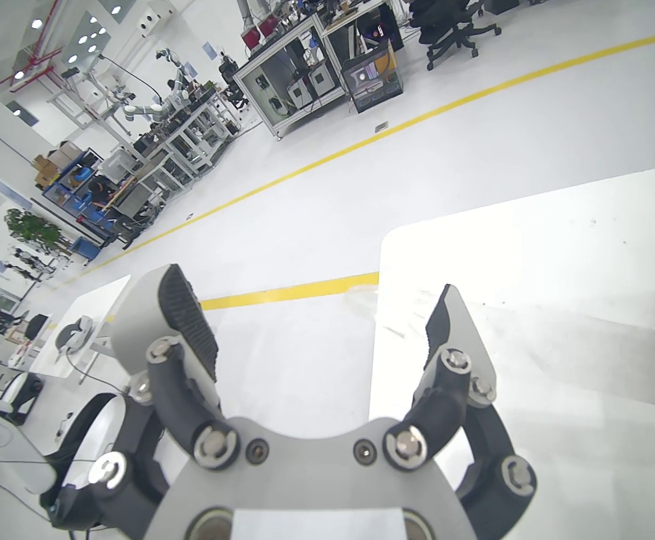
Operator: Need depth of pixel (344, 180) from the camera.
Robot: Depth: 199.3 cm.
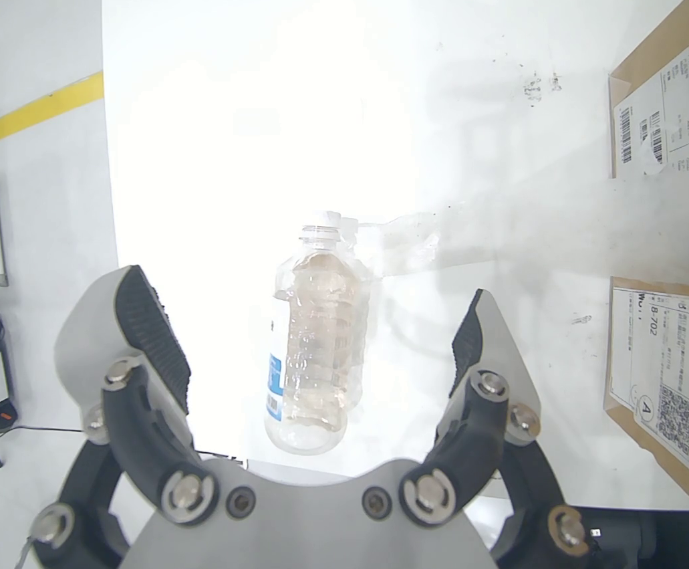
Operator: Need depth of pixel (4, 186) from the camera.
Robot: Depth: 118.4 cm.
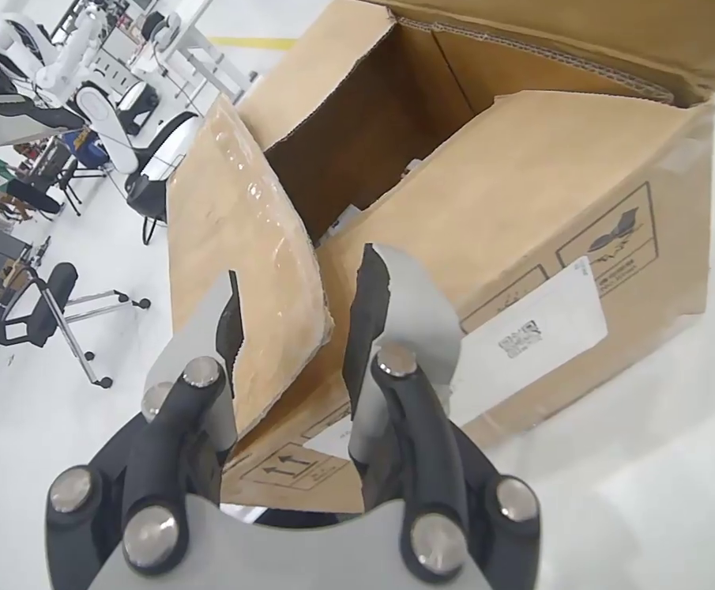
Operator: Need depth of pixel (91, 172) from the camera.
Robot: Depth: 406.1 cm.
